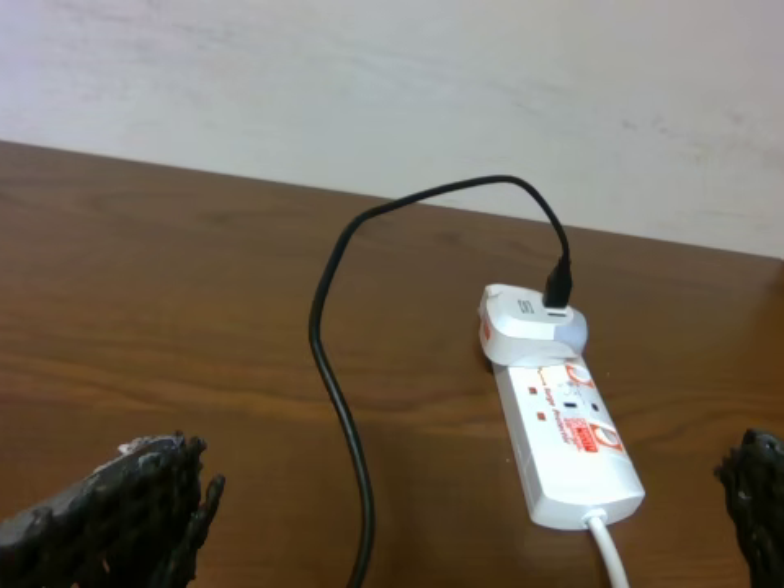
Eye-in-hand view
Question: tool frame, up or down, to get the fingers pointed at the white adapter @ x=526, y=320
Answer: Go down.

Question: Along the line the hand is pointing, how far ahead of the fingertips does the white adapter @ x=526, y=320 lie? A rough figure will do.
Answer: Something like 0.23 m.

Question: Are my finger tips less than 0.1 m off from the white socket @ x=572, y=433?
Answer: No.

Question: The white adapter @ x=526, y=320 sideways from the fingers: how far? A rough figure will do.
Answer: 0.05 m right.

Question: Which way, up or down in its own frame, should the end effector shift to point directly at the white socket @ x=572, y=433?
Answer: Shift down.

